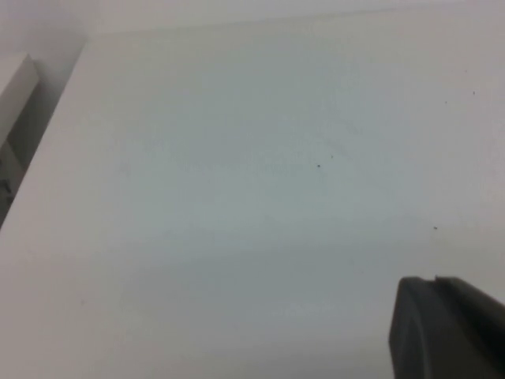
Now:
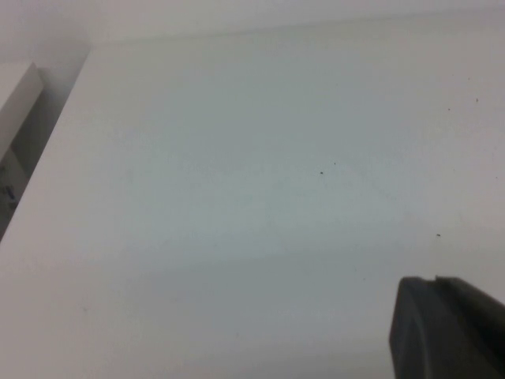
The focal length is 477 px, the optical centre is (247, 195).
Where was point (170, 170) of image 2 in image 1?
[167, 165]
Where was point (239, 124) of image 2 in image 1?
[236, 118]
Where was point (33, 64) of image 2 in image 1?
[28, 56]
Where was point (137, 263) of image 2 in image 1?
[133, 259]
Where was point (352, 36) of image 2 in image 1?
[351, 29]
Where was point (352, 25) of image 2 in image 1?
[351, 17]
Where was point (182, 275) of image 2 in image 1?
[178, 272]
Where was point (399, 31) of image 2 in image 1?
[398, 23]
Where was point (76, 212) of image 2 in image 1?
[72, 207]
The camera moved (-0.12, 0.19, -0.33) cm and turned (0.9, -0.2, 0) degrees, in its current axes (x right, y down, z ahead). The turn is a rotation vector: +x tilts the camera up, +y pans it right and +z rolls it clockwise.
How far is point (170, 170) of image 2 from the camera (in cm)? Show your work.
In image 1: (167, 165)
Lens distortion: small
Without the rotation = (167, 165) rotated by (-0.9, 0.2, 0) degrees = (169, 173)
Shift in y = 173 - 170 = 3 px, too small to triangulate
Depth ≈ 37.2 cm
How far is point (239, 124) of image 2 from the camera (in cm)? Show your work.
In image 1: (236, 118)
Lens distortion: small
Without the rotation = (236, 118) rotated by (-0.9, 0.2, 0) degrees = (238, 126)
Shift in y = 126 - 124 = 2 px, too small to triangulate
Depth ≈ 41.5 cm
